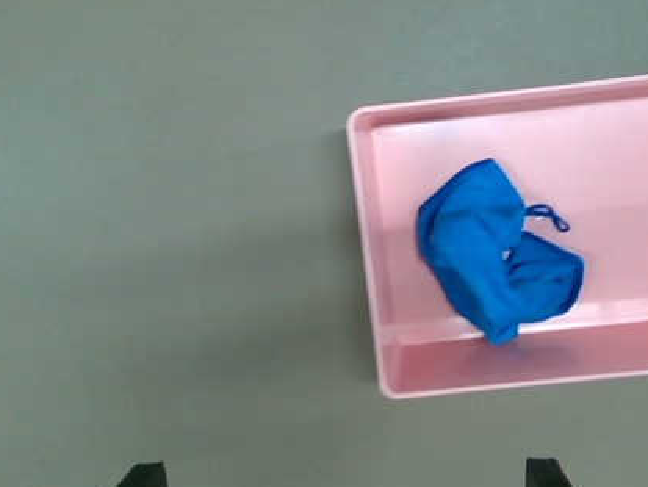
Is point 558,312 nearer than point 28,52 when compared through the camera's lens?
Yes

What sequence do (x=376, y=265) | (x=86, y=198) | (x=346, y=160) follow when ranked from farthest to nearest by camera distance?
(x=86, y=198), (x=346, y=160), (x=376, y=265)

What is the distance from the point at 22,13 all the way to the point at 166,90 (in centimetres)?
14.9

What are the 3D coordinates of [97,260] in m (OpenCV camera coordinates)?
(-0.223, 0.017, 0.627)

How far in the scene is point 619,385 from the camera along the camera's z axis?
1.885 feet

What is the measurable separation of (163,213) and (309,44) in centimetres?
21.4

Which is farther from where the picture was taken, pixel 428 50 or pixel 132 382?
pixel 132 382

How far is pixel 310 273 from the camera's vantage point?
0.598 meters

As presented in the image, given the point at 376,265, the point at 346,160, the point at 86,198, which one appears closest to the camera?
the point at 376,265

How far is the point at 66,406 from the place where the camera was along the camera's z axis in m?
0.663

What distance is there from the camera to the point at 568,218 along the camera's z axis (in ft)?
1.808

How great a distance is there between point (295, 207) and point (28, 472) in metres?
0.417

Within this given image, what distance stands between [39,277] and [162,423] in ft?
0.634

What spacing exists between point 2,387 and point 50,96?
1.015 feet

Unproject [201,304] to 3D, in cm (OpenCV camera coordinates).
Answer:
(-12.1, 6.1, 62.0)

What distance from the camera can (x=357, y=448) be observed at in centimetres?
62.7

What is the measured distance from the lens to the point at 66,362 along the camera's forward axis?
0.654 meters

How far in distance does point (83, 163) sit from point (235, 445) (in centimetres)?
32.2

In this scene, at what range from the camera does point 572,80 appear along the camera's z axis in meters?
0.529

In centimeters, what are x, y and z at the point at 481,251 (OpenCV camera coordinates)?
(13.4, 0.7, 50.4)

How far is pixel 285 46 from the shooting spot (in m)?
0.561

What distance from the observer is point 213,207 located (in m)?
0.599
